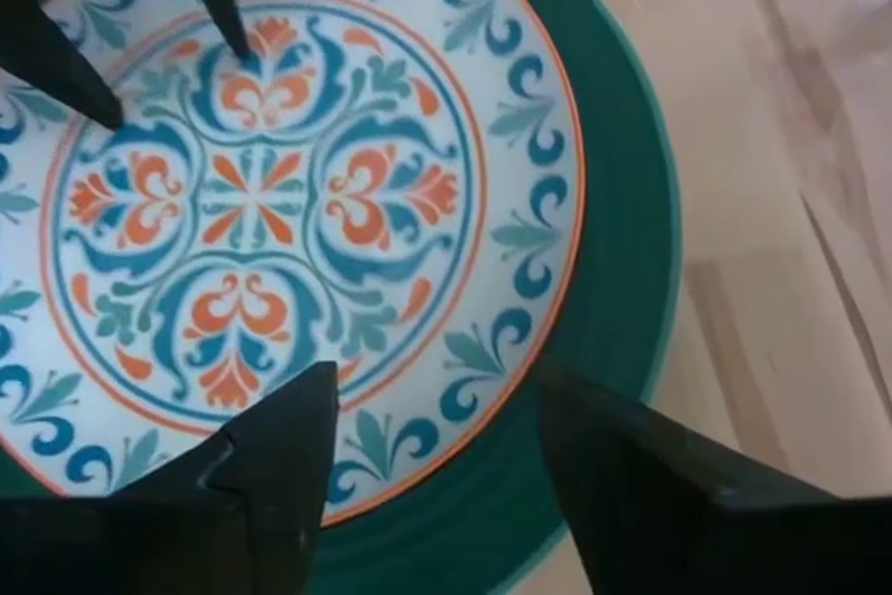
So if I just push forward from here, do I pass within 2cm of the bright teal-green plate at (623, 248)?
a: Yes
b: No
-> b
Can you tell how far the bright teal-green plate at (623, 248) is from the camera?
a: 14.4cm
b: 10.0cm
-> a
